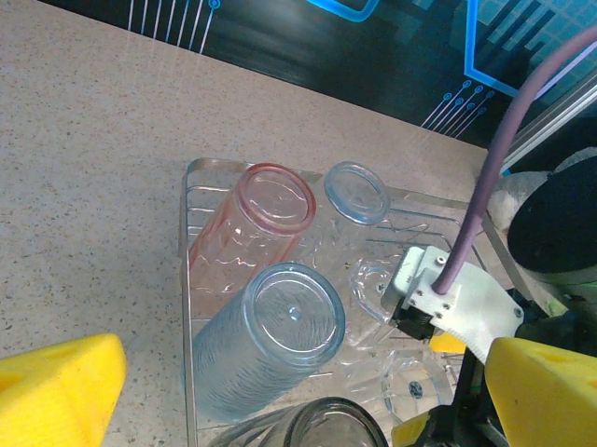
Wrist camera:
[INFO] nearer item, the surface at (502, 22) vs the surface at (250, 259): The surface at (250, 259).
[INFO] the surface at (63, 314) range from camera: 303 mm.
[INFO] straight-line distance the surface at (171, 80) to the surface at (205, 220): 250 mm.
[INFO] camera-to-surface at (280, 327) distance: 204 mm.
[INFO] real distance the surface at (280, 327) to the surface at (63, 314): 213 mm.
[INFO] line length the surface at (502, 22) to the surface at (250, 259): 674 mm.
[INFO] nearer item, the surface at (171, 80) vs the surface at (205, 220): The surface at (205, 220).
